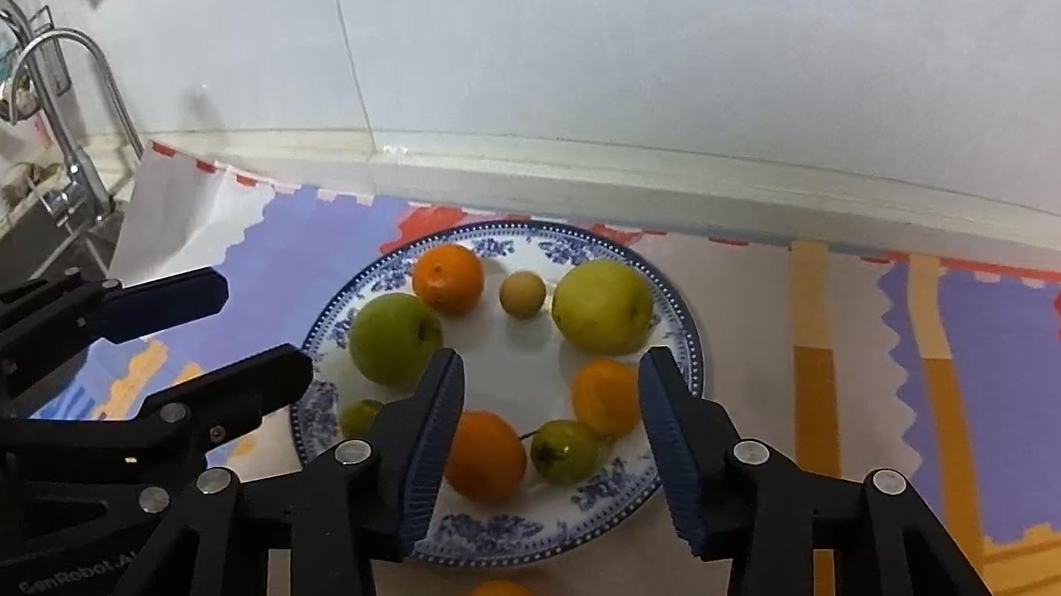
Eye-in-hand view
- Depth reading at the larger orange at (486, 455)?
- About 17 cm
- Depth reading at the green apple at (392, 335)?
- About 22 cm
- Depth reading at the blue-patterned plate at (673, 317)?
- About 25 cm
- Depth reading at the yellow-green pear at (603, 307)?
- About 22 cm
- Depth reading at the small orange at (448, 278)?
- About 26 cm
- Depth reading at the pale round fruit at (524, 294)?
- About 26 cm
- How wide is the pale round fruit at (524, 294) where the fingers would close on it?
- About 3 cm
